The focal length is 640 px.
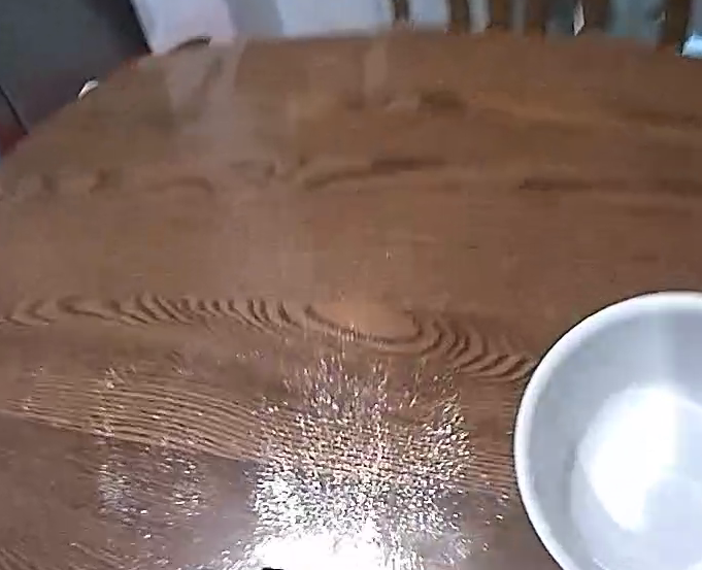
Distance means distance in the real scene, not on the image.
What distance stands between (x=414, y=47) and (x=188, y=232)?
0.648ft

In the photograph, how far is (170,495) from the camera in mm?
250

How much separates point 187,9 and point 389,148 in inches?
42.60

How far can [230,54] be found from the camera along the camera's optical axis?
475 mm

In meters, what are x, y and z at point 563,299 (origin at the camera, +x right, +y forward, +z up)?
(0.091, 0.263, -0.005)

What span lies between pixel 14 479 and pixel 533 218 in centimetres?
28.8

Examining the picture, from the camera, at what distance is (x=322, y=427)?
0.252 meters

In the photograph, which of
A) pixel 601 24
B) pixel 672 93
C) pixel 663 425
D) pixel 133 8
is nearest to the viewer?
pixel 663 425

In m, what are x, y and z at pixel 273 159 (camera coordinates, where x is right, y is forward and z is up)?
(-0.048, 0.370, 0.075)

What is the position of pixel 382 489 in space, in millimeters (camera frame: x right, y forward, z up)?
(11, 229, -76)

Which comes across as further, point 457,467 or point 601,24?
point 601,24

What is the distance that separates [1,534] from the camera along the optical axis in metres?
0.261

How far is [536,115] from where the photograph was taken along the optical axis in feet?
1.133

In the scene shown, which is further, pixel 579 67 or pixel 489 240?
pixel 579 67

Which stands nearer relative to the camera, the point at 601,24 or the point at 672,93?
the point at 672,93

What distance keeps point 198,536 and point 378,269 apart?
143 millimetres

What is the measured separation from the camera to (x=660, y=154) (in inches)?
12.16

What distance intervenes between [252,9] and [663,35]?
0.821 metres

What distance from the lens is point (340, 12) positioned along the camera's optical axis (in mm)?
1332

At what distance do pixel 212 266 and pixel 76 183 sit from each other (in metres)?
0.169

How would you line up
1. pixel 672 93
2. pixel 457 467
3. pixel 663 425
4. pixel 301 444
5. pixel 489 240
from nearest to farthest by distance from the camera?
pixel 663 425 < pixel 457 467 < pixel 301 444 < pixel 489 240 < pixel 672 93

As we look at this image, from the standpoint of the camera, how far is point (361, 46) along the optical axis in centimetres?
43.4

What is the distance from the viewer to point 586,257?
0.275 m
